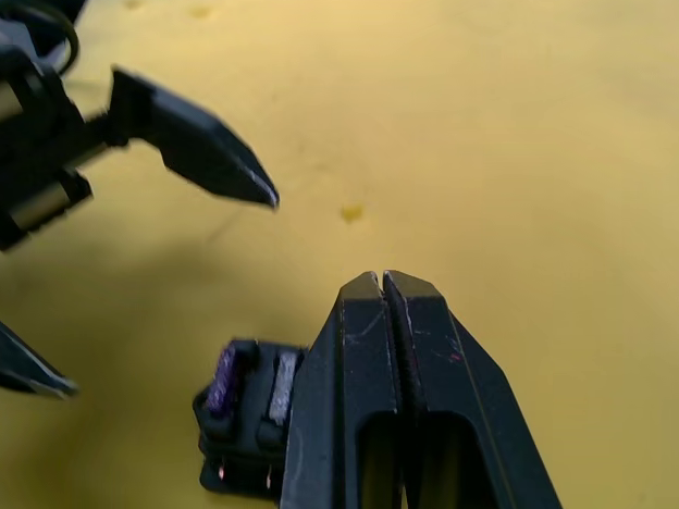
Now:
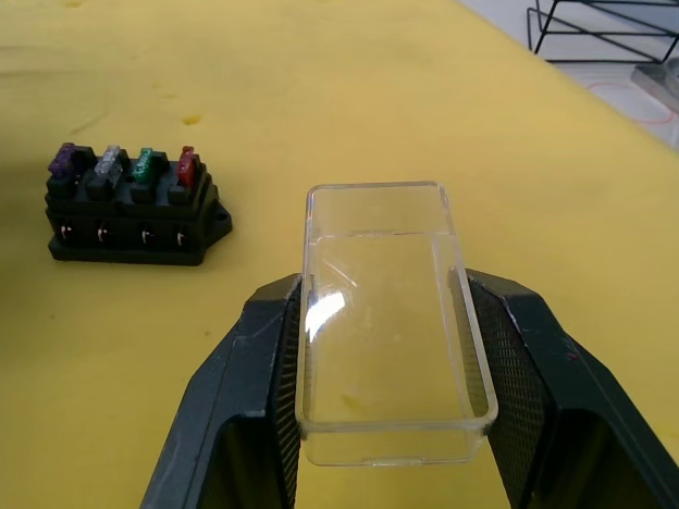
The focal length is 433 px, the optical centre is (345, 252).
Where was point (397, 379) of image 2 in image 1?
out of view
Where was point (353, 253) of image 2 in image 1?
out of view
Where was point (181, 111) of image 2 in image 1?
[341, 197]
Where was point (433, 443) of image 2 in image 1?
out of view
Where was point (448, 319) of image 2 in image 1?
out of view
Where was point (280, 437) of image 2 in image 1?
on the gripper
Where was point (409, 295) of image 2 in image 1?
out of view
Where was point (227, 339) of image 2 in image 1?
on the gripper
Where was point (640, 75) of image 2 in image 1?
out of view
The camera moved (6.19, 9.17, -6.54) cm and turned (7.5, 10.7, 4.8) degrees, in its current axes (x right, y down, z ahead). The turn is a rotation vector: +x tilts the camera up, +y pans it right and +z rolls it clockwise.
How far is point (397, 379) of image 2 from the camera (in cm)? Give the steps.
Same point in image 1: out of view, so can't triangulate
Estimated depth ≈ 8.3 cm
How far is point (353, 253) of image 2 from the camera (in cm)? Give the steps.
Same point in image 1: out of view, so can't triangulate
Estimated depth ≈ 11.0 cm
